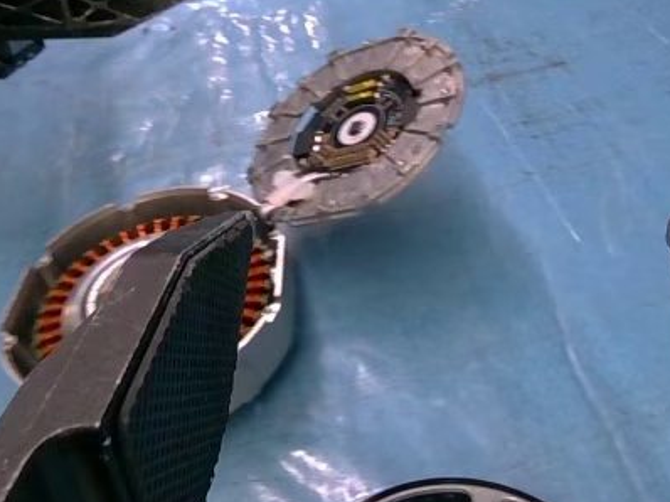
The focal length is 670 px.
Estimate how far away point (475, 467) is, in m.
0.19
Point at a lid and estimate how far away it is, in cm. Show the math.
Pixel: (367, 120)
Edges: (265, 213), (448, 49)
Size in the image = √((448 − 265)² + (213 − 49)²) = 246 px
Real size ≈ 9.0 cm
Distance from the camera = focal length × real size / size in the image = 670 × 9.0 / 246 = 24.5 cm
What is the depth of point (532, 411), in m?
0.20
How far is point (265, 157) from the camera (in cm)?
26.1
